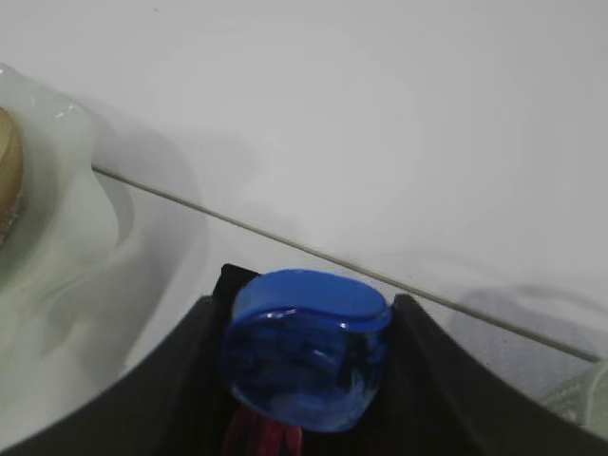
Using depth, how far is the translucent blue rounded pencil sharpener at (306, 347) from the spot at (237, 157)? (Unit: m) Leave out the unit.
Answer:
0.234
How far does the spot at (206, 294) sit from the spot at (309, 145)? (Unit: m) Leave out the unit.
Answer:
0.131
What is the range offset of the spot at (132, 313) behind the translucent blue rounded pencil sharpener at (306, 347)? (Unit: m) Leave out the unit.
Answer:
0.154
depth from camera for the spot at (237, 157)
(Unit: m) Leave out the unit.
Answer:
0.322
